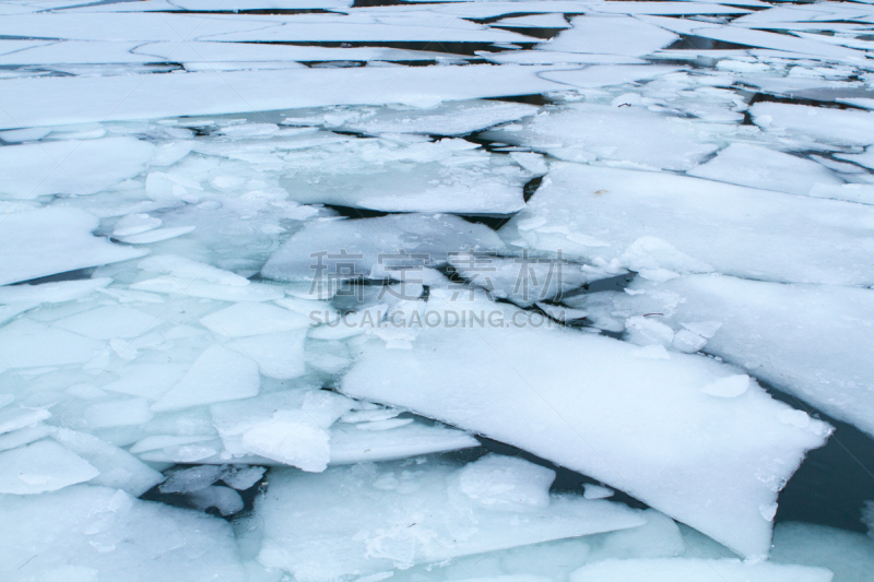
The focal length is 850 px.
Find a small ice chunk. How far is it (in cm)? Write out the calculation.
Pixel: (406, 519)
Edges: (266, 522), (636, 512)
Size in the image = √((636 - 266)² + (522 - 512)²) = 370 px
Physical size ≈ 110.2 cm
Distance = focal length · physical size / size in the image = 850 · 110.2 / 370 = 253.2 cm
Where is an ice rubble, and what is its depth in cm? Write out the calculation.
Pixel: (591, 419)
Edges: (368, 347), (791, 472)
Size in the image = √((791 - 368)² + (472 - 347)²) = 441 px
Physical size ≈ 151.3 cm
Distance = focal length · physical size / size in the image = 850 · 151.3 / 441 = 291.6 cm
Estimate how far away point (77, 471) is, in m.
2.637
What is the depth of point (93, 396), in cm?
292.2
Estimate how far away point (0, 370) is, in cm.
302.7
